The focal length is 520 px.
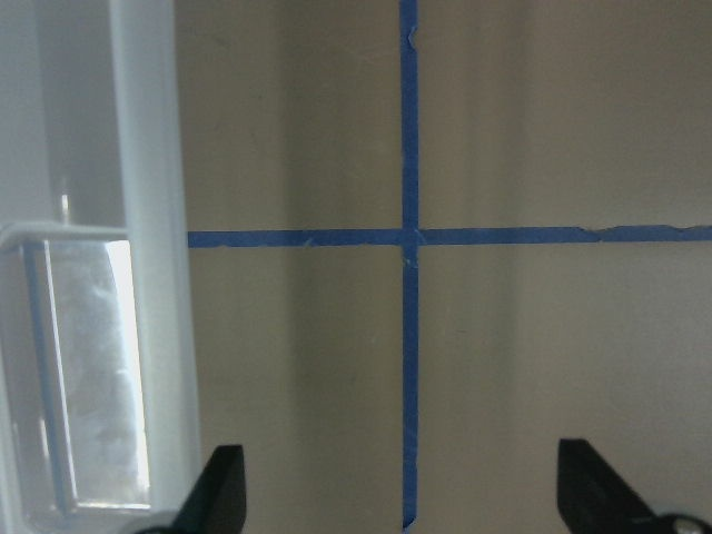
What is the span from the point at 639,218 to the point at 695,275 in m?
0.052

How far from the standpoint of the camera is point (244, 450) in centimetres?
34.1

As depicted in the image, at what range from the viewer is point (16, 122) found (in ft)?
0.997

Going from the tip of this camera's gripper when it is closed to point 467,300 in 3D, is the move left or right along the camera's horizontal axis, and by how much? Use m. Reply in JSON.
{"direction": "right", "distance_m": 0.056}

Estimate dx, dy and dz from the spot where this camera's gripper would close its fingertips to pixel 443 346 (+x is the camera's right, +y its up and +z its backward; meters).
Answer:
(0.042, 0.007, -0.167)

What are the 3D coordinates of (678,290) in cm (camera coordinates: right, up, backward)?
(19.8, -1.5, -32.0)

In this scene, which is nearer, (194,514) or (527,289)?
(194,514)

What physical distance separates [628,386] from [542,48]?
8.51 inches

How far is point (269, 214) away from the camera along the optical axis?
1.027 feet

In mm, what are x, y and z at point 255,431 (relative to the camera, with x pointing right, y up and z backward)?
(-67, -107, -338)

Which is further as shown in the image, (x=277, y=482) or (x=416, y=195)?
(x=277, y=482)

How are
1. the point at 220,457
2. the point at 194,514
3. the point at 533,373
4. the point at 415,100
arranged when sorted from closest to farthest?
the point at 194,514 → the point at 220,457 → the point at 415,100 → the point at 533,373

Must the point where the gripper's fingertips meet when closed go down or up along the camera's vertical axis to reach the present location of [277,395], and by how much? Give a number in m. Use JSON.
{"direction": "down", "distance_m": 0.025}

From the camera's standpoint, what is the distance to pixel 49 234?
0.315 metres

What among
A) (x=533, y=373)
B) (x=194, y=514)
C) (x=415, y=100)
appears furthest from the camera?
(x=533, y=373)

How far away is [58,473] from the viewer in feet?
1.129

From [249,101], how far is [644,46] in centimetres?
22.9

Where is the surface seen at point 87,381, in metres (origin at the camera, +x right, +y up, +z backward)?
(-0.174, -0.073, -0.332)

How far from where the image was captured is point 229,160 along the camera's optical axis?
0.308 meters

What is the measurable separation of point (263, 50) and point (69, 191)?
14.4 cm

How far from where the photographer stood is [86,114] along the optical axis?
30.3 centimetres

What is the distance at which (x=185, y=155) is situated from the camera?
30.7 cm

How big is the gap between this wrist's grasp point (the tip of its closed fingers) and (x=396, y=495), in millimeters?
210

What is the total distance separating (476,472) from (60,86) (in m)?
0.352

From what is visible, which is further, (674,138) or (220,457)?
(674,138)

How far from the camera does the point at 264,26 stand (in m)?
0.294

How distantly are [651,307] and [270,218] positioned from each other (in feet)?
0.795
